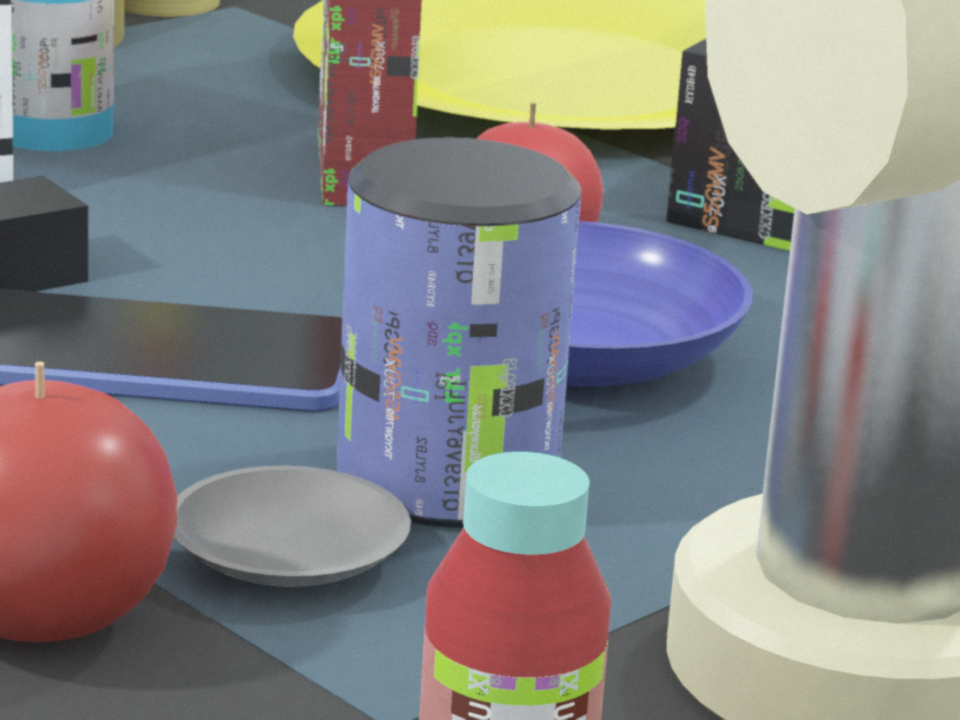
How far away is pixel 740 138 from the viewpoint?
69.1 cm

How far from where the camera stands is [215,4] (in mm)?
1374

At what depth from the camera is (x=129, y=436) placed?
732mm

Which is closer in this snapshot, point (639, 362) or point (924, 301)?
point (924, 301)

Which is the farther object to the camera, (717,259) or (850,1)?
(717,259)

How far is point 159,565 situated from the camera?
0.74 metres

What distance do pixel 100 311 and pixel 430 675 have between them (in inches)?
14.07

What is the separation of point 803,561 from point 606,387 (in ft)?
0.76

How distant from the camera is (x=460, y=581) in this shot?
2.057ft

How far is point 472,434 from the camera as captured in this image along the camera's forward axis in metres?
0.81

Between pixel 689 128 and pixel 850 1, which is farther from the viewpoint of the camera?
pixel 689 128

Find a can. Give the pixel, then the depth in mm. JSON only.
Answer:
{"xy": [453, 315], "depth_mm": 798}

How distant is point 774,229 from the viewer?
1084 mm

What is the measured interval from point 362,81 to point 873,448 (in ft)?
1.43

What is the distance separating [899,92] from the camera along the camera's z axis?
0.63 meters

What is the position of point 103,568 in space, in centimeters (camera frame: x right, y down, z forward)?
(-10.5, 5.8, 71.9)

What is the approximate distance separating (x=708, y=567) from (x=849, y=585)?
0.05m

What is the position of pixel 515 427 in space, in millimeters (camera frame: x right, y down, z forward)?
(11, 21, 819)
